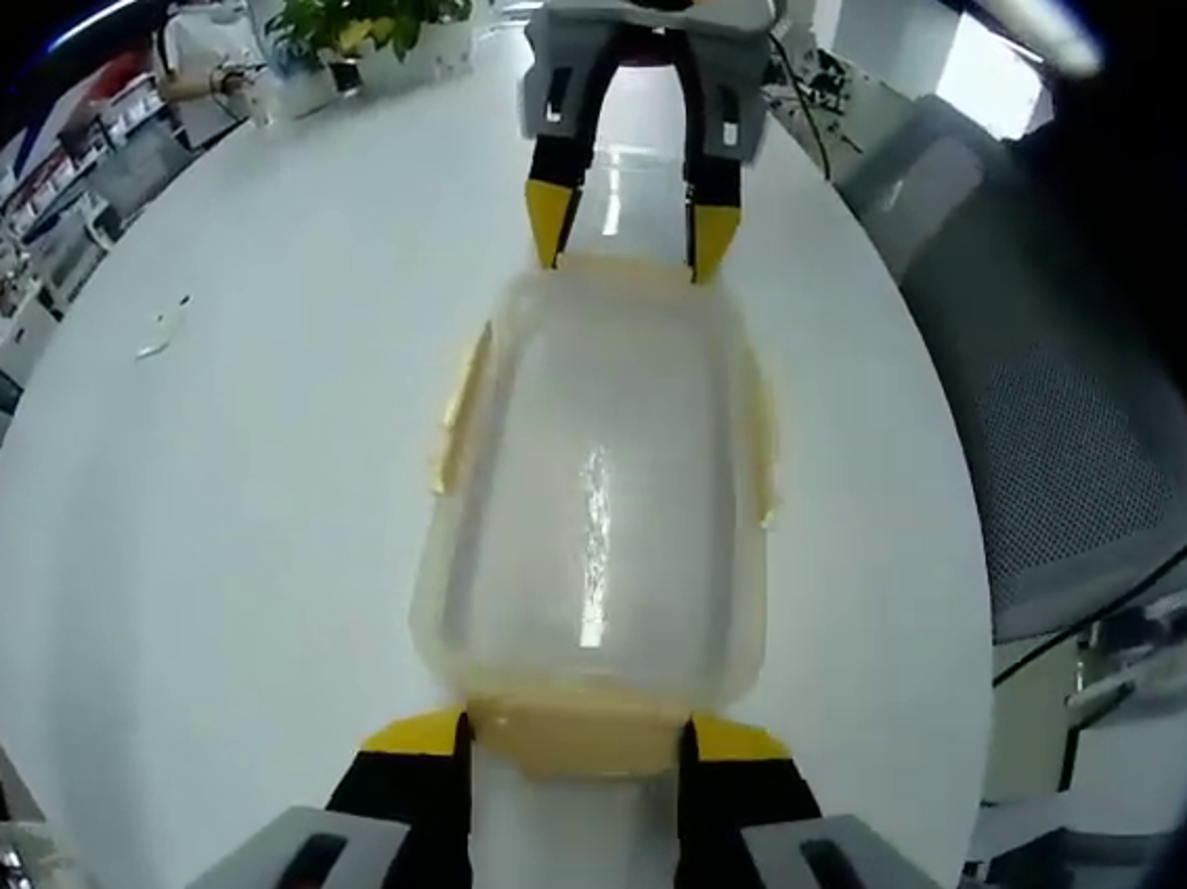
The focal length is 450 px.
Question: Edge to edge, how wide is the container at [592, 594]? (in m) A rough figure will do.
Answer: around 0.14 metres

